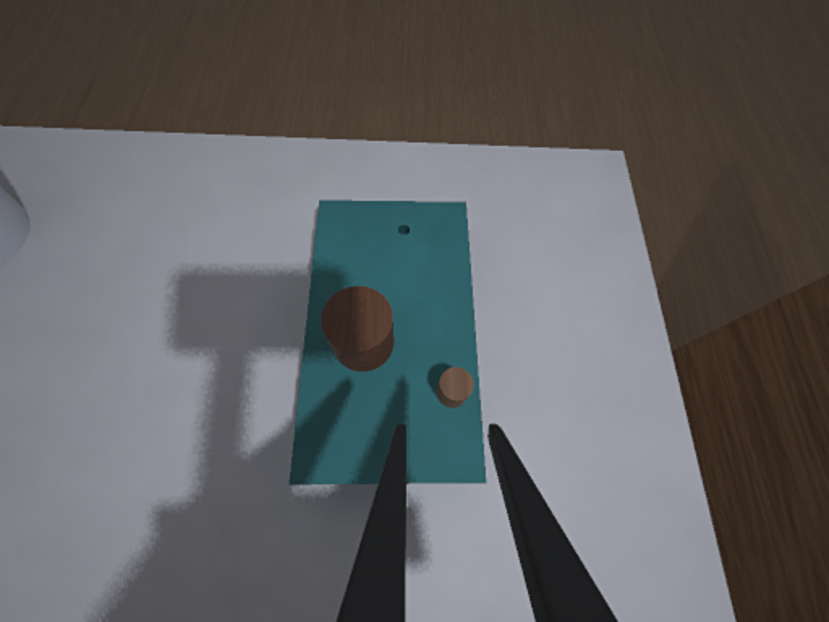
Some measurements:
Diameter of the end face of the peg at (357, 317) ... 3 centimetres
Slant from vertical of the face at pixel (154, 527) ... 90°
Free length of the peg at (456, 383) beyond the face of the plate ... 2 centimetres
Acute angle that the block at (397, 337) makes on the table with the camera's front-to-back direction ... 4°
